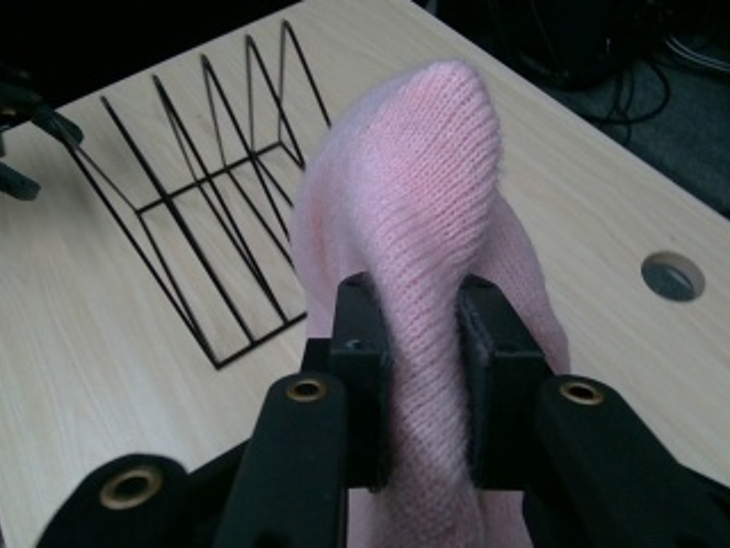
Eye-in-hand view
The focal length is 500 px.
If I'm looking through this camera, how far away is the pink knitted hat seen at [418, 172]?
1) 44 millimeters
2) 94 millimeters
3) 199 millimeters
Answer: 2
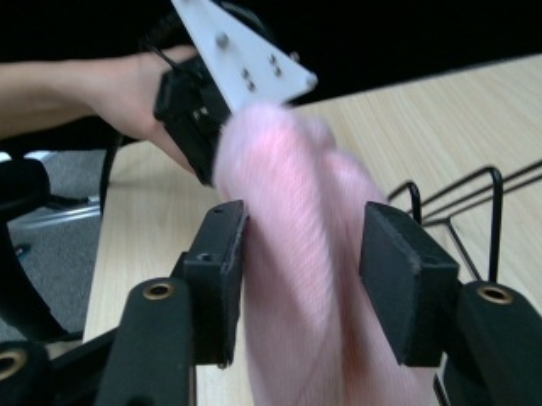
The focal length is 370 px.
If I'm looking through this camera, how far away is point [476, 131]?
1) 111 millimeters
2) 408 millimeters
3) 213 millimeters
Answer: 2
